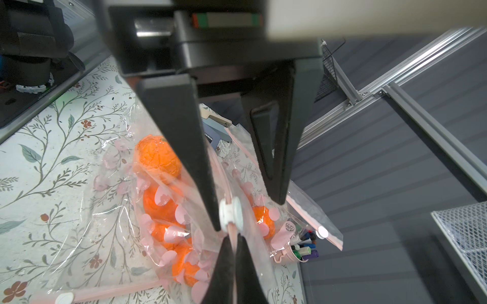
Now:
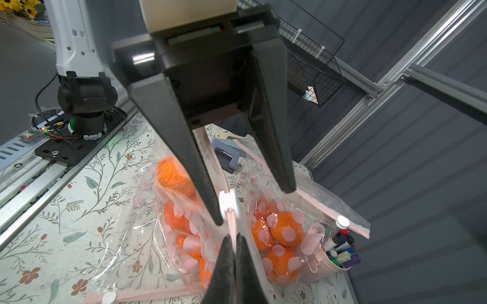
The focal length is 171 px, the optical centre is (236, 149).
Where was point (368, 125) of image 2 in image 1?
[341, 128]
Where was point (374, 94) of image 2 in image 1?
[353, 101]
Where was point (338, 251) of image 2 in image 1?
[300, 245]
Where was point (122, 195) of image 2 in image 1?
[76, 173]
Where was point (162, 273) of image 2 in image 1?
[127, 267]
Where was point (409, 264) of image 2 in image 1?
[349, 254]
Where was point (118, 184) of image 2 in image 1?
[71, 159]
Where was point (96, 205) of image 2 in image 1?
[39, 186]
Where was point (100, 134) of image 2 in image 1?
[43, 87]
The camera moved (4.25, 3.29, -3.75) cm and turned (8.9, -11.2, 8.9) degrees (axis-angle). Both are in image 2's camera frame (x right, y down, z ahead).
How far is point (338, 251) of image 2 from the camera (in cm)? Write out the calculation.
Match in image 1: (300, 245)
Lens distortion: small, but non-square pixels can throw off triangulation
Depth ≈ 36.0 cm
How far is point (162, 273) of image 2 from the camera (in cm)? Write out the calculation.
Match in image 1: (127, 267)
Lens distortion: small, but non-square pixels can throw off triangulation
Depth ≈ 30.2 cm
